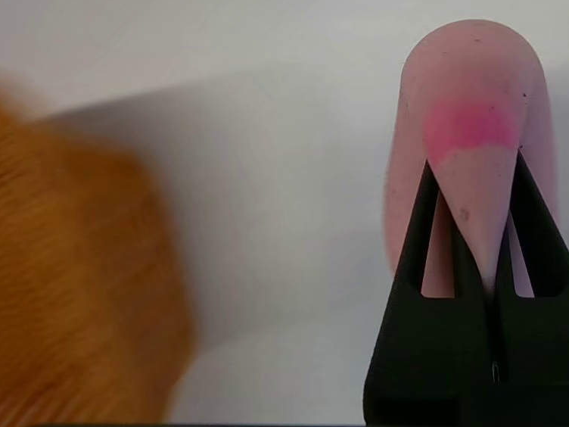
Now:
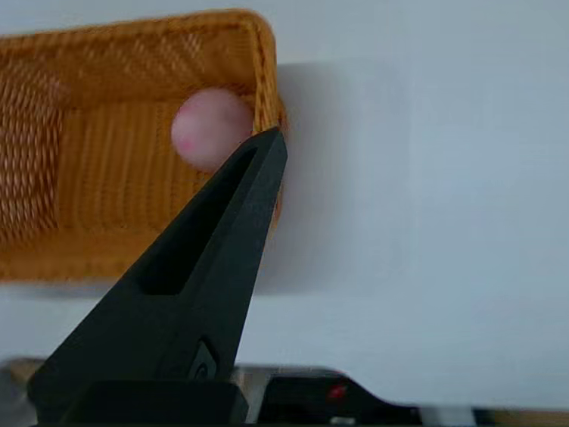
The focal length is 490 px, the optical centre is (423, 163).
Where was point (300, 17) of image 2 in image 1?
out of view
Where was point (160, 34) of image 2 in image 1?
out of view
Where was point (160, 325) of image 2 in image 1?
on the gripper
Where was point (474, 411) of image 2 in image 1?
out of view
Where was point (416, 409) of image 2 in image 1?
out of view
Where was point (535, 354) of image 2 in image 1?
out of view
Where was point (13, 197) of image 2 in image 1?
out of view
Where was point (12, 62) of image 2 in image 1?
out of view
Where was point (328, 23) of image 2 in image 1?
out of view
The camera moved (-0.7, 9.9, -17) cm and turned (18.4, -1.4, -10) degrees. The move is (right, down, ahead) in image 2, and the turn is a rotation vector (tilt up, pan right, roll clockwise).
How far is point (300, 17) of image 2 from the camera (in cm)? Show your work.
Match in image 1: out of view, so can't triangulate
Estimated depth ≈ 45.0 cm
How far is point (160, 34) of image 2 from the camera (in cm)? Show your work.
Match in image 1: out of view, so can't triangulate
Estimated depth ≈ 37.6 cm
